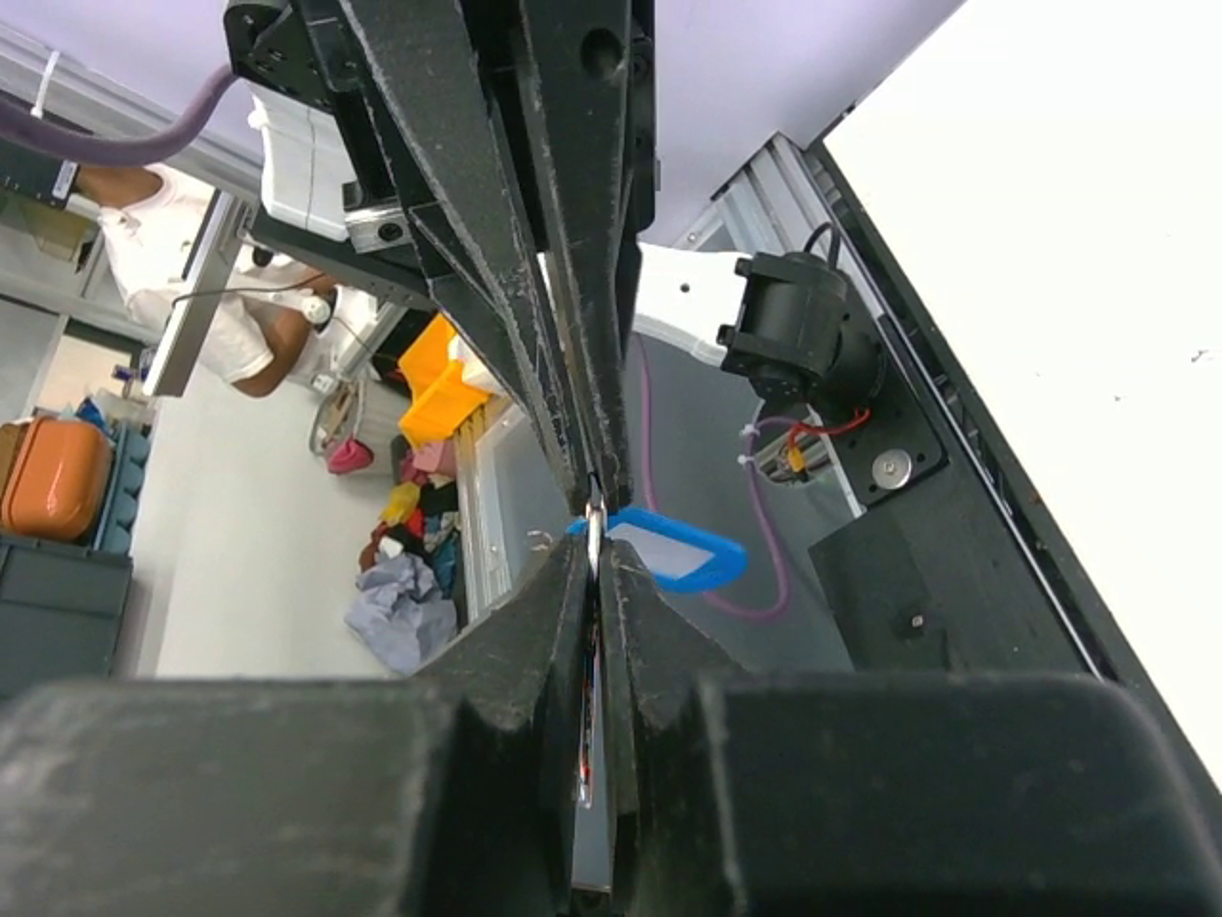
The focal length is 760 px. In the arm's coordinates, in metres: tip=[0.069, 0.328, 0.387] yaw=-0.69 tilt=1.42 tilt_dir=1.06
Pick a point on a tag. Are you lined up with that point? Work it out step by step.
Tag: at (690, 558)
Spot straight below the gripper: (715, 587)
Error right in the picture: about -0.002 m
Error up in the picture: about 0.005 m
Picture right, in the arm's axes = (cos(yaw), sin(yaw)) = (cos(-0.69), sin(-0.69)) = (0.771, -0.637)
Picture up, in the arm's axes = (-sin(yaw), cos(yaw)) = (0.637, 0.771)
Move = error right * picture right + error up * picture up = -0.002 * (0.771, -0.637) + 0.005 * (0.637, 0.771) = (0.002, 0.005) m
New position = tip + move = (0.069, 0.328) + (0.002, 0.005) = (0.071, 0.333) m
Length of the move = sqrt(0.002^2 + 0.005^2) = 0.005 m
Lined up (within 0.02 m)? 0.005 < 0.02, so yes
